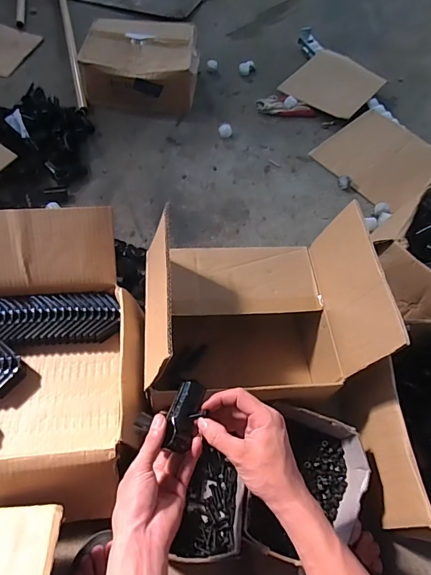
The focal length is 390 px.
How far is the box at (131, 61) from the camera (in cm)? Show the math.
Edges: (77, 63), (199, 63)
Physical size ≈ 37.1 cm
Size in pixels = 199 − 77 = 122 px
Distance = focal length × physical size / size in pixels = 390 × 37.1 / 122 = 118.6 cm
